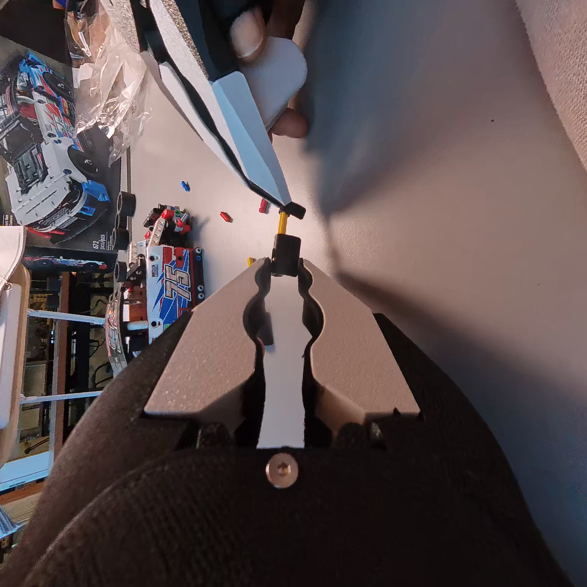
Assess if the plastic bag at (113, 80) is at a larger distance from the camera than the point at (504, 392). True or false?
true
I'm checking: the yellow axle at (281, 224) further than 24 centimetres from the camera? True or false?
false
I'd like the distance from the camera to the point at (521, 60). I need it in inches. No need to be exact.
4 inches
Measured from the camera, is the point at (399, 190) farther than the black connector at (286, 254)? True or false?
false
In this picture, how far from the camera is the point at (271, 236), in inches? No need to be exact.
8 inches
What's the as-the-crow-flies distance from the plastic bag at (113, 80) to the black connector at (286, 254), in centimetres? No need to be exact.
55 centimetres
